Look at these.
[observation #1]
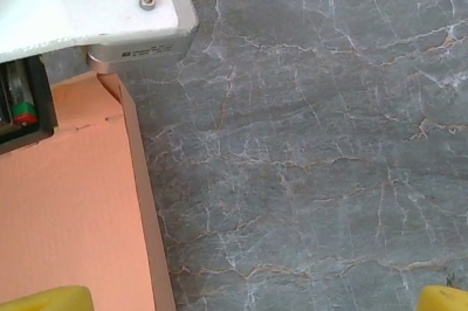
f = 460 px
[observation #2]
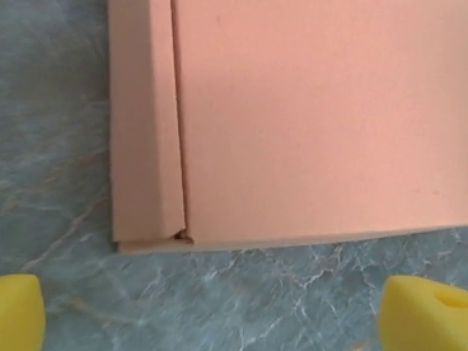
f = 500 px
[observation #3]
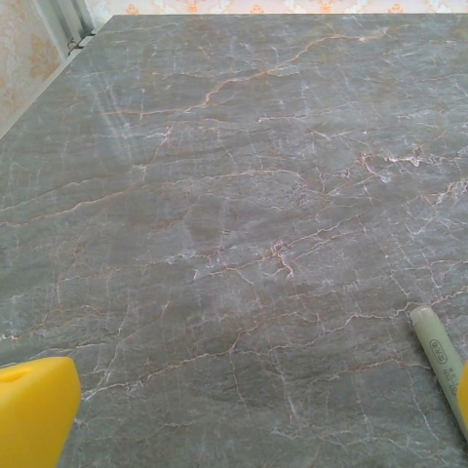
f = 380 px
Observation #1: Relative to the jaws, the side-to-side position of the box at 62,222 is 10.7 cm to the left.
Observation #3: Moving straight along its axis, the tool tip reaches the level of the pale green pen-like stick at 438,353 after 5.3 cm.
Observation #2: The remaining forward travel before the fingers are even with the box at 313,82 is 6.8 cm.
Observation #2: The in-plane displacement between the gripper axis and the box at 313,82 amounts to 3.0 cm to the right and 1.7 cm up.
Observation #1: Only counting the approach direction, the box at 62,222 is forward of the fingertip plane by 13.9 cm.
